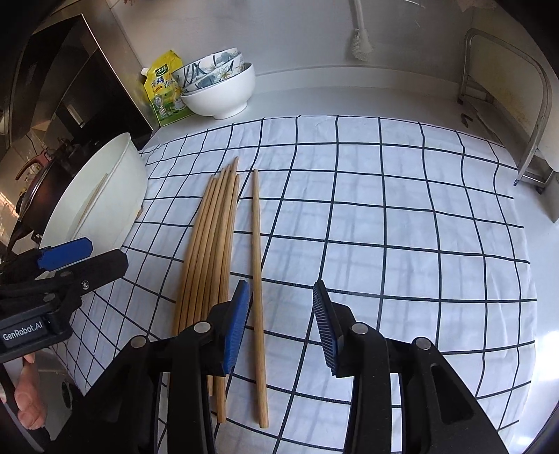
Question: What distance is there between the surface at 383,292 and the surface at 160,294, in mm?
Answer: 193 mm

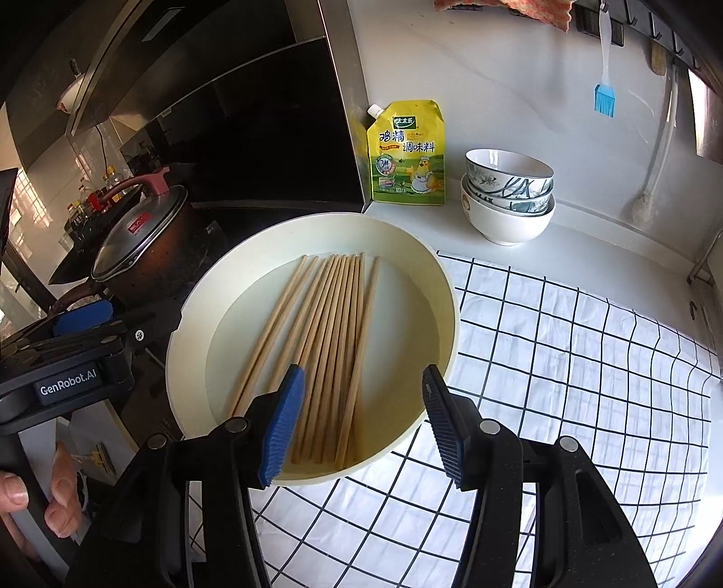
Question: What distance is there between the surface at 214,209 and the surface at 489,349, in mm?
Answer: 655 mm

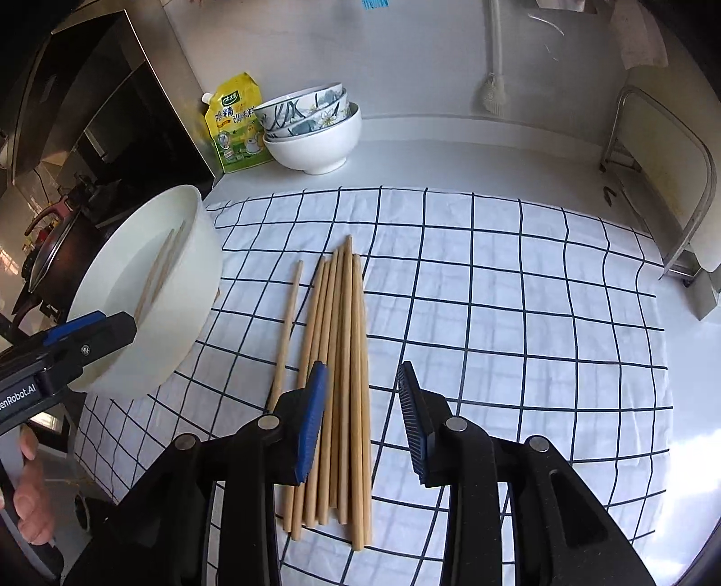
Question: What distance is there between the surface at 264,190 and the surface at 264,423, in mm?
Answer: 377 mm

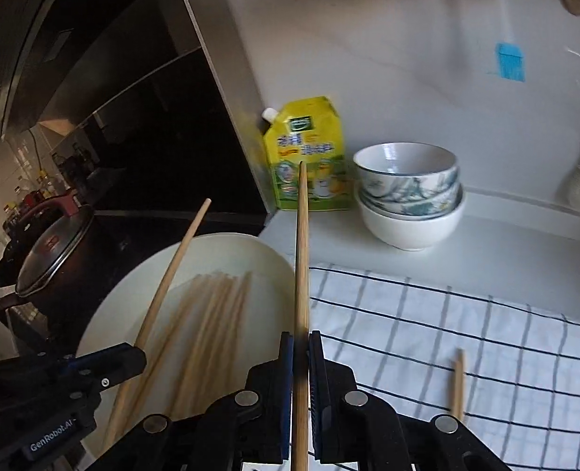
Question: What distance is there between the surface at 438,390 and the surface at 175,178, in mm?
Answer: 529 mm

